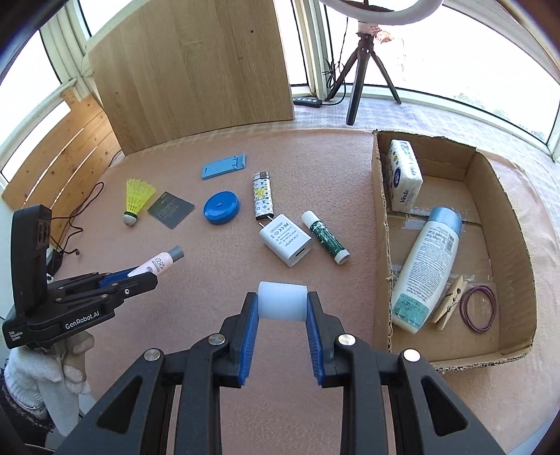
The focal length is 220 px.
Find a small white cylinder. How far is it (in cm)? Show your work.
Pixel: (280, 300)
Edge pixels: (280, 319), (284, 283)
Apparent span = sqrt((284 - 280)^2 + (319 - 283)^2) = 36 px
Real span ≈ 2.1 cm
Distance from the camera = focal length * real span / apparent span = 220 * 2.1 / 36 = 12.8 cm
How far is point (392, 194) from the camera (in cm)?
21.8
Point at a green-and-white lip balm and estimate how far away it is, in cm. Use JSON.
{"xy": [310, 218], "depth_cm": 23.6}
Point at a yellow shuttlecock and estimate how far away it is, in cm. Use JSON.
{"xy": [139, 191], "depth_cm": 31.3}
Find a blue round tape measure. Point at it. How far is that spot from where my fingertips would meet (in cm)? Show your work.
Where the fingertips would meet: at (282, 302), depth ≈ 12.9 cm
Blue round tape measure: at (220, 209), depth ≈ 27.2 cm
Ahead = object depth - fingertip depth = 27.2 - 12.9 = 14.3 cm
Right of the fingertips ≈ -8.0 cm
Down from the fingertips ≈ -8.0 cm
Straight-line distance = sqrt(ahead^2 + right^2 + down^2) = sqrt(14.3^2 + (-8.0)^2 + (-8.0)^2) = 18.2 cm
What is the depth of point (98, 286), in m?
0.164
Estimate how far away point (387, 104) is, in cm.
38.4
